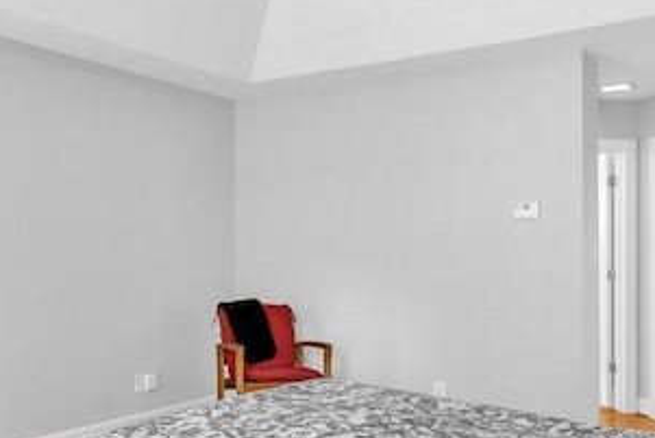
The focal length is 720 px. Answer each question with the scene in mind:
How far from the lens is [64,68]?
14.6 feet

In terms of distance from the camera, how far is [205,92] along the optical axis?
5.46 m

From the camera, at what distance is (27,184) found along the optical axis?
4.17 metres

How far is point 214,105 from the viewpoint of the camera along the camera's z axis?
5.68m

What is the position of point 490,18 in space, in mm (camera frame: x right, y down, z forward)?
(861, -1091, 4253)

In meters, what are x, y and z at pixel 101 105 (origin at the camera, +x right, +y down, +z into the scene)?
(-1.53, -0.76, 4.71)

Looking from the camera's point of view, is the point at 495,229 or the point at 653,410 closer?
the point at 495,229

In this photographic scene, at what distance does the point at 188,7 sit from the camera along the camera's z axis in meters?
4.28

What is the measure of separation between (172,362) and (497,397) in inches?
88.4

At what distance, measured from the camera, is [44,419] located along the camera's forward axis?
4219mm

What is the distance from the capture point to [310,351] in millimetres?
5499

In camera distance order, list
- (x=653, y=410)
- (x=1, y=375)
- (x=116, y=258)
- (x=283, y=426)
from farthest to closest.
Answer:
1. (x=653, y=410)
2. (x=116, y=258)
3. (x=1, y=375)
4. (x=283, y=426)

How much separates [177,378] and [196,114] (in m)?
2.01

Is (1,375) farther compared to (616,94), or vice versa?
(616,94)

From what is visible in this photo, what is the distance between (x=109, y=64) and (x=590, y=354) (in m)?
3.43

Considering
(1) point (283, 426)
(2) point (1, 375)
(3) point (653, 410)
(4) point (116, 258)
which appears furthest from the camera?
(3) point (653, 410)

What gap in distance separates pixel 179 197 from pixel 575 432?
136 inches

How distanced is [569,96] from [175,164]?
8.61 ft

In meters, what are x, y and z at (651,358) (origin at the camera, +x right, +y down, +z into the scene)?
(2.35, 1.05, 5.76)

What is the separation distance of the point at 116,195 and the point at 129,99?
691 millimetres

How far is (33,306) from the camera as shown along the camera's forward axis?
417 centimetres

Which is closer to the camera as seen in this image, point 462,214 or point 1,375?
point 1,375

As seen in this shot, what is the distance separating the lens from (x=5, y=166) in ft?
13.3
